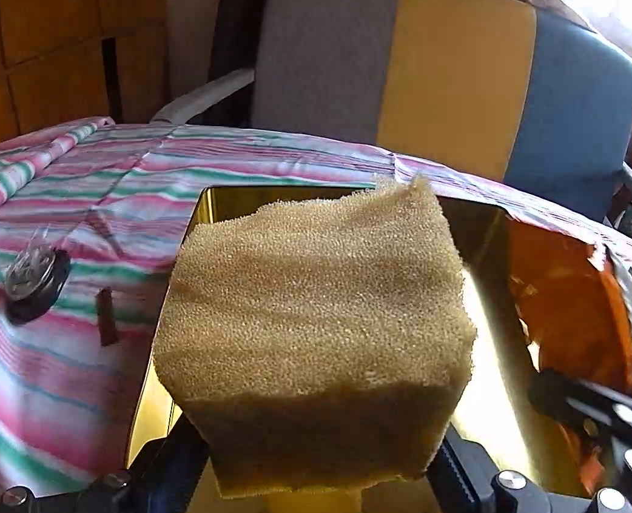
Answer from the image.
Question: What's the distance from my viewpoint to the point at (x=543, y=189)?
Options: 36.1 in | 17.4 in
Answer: 36.1 in

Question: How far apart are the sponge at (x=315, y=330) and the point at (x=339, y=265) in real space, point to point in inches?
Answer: 0.7 in

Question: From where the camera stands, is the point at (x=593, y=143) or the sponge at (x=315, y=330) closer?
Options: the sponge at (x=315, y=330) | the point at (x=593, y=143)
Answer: the sponge at (x=315, y=330)

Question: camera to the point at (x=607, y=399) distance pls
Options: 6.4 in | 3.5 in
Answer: 3.5 in

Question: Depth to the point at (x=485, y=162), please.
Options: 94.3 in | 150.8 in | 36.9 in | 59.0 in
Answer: 36.9 in

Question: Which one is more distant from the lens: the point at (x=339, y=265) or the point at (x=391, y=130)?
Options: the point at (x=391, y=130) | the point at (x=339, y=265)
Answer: the point at (x=391, y=130)

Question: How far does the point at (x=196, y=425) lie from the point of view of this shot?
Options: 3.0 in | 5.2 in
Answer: 3.0 in

